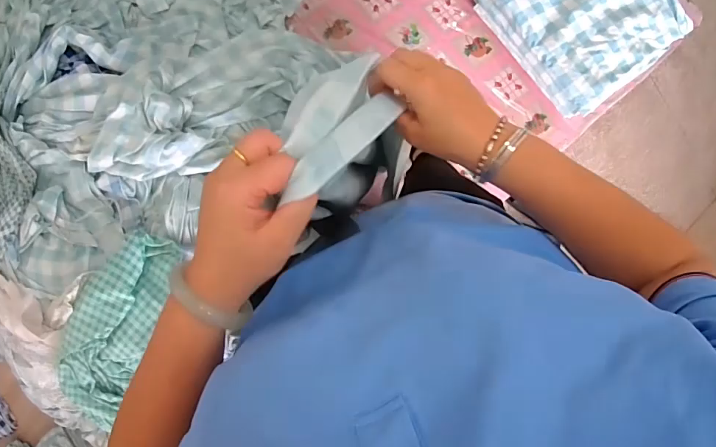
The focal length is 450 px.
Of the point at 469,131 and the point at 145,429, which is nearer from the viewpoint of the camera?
the point at 145,429

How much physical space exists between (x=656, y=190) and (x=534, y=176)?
1.536 meters

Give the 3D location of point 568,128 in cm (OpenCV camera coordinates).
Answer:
(64.2, -29.5, 125.6)

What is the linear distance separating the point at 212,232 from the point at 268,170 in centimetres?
5.3

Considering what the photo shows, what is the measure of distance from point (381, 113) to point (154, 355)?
255 millimetres

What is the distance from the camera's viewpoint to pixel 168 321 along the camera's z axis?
0.969 ft

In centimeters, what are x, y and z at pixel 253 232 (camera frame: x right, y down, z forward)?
(-6.3, 0.5, 27.0)

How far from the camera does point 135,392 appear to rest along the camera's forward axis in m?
0.299

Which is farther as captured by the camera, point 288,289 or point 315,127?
point 288,289

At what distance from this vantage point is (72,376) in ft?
3.098

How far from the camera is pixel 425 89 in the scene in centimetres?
35.0

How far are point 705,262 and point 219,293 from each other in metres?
1.909

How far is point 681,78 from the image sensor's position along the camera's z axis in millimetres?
1463

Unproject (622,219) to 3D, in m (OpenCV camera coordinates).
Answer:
(0.208, -0.005, 0.314)

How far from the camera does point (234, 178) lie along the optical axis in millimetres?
264

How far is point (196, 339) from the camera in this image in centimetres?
28.9

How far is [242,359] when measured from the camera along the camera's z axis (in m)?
0.268

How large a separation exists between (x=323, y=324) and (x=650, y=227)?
267 mm

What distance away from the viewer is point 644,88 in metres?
1.488

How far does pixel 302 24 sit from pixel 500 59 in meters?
0.603
